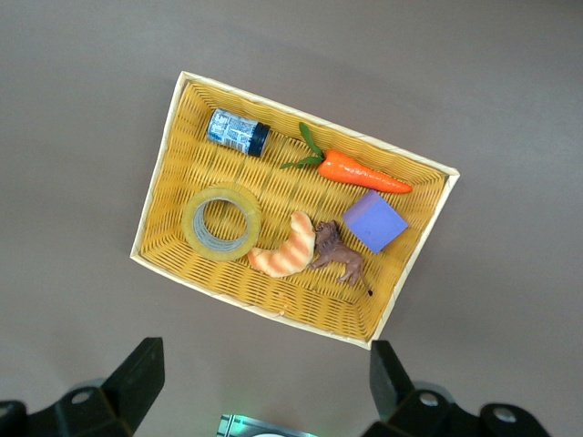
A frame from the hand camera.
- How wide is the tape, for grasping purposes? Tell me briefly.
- About 4.4 inches, judging by the image.
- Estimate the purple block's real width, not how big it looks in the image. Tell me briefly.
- Somewhere near 2.9 inches.
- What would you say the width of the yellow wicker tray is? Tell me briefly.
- It measures about 15.0 inches.
